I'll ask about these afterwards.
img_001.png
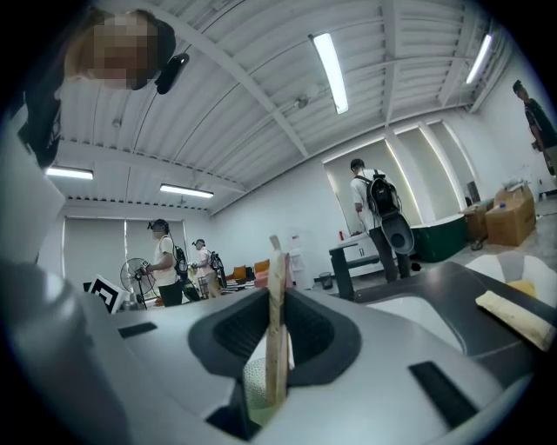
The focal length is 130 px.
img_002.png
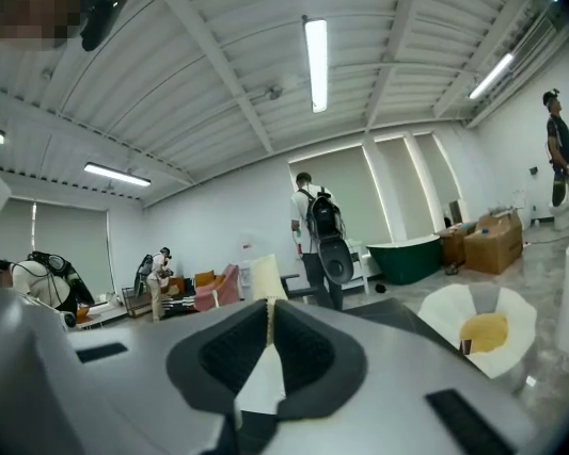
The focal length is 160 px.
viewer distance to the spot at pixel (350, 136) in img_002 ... 9.3 ft.
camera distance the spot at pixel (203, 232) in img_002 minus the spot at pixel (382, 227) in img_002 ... 1.4 ft.
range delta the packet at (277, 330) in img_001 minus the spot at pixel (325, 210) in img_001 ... -8.5 ft.
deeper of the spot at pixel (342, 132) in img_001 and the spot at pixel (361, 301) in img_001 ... The spot at pixel (342, 132) in img_001.
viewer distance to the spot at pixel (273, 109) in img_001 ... 4.7 ft.
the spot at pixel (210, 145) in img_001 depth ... 6.1 ft.
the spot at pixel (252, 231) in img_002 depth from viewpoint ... 9.8 ft.
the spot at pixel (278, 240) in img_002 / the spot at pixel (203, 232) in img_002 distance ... 5.3 ft.
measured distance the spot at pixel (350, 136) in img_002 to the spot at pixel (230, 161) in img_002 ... 8.1 ft.
